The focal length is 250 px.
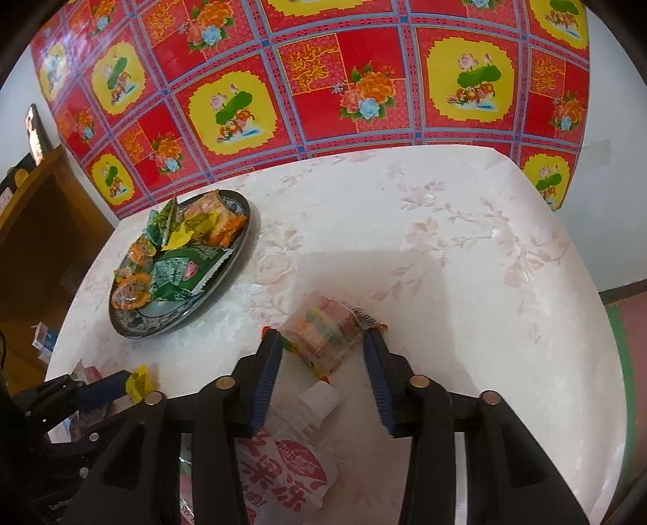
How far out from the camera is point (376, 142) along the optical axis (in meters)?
0.270

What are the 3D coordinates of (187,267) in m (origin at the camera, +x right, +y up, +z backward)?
(-0.090, 0.002, -0.146)

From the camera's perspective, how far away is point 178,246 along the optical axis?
15.4 cm

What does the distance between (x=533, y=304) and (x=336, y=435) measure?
13.1 cm

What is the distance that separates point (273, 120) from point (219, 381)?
11.30 inches

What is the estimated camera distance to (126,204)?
14.33 inches

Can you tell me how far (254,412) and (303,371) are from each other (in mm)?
60

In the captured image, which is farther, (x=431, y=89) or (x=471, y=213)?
(x=431, y=89)

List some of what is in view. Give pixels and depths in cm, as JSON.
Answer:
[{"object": "counter", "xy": [465, 283], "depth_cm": 12.9}, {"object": "plate", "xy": [134, 327], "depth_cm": 16.1}]

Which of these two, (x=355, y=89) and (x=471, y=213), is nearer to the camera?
(x=471, y=213)

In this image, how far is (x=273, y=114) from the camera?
25.1 centimetres

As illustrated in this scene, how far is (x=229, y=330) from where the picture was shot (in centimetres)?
15.4

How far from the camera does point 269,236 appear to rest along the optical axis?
0.659 ft

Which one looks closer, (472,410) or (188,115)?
(472,410)

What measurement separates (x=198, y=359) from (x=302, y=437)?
0.306 ft

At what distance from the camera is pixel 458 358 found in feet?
0.349

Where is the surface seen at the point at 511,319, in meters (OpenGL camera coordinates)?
(0.103, -0.027, -0.107)

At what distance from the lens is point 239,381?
0.077 metres
